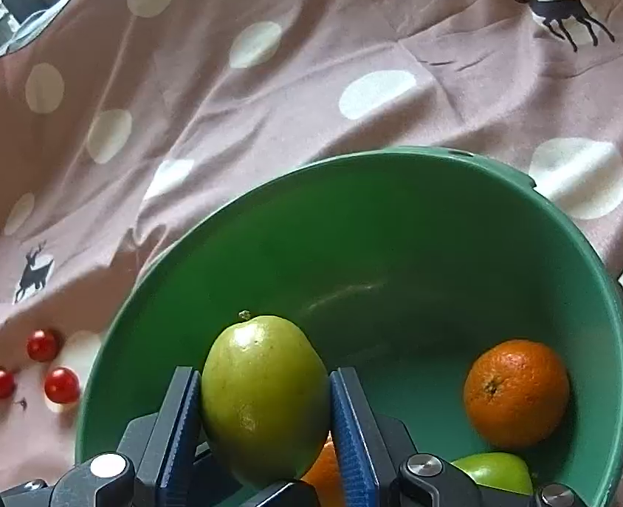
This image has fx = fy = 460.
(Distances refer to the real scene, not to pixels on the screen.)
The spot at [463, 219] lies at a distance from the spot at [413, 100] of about 17 centimetres.
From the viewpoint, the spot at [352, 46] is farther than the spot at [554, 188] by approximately 18 centimetres.
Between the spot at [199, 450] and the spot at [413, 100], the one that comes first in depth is the spot at [199, 450].
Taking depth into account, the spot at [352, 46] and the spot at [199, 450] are 40 centimetres apart.
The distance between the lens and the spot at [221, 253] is 22 centimetres.
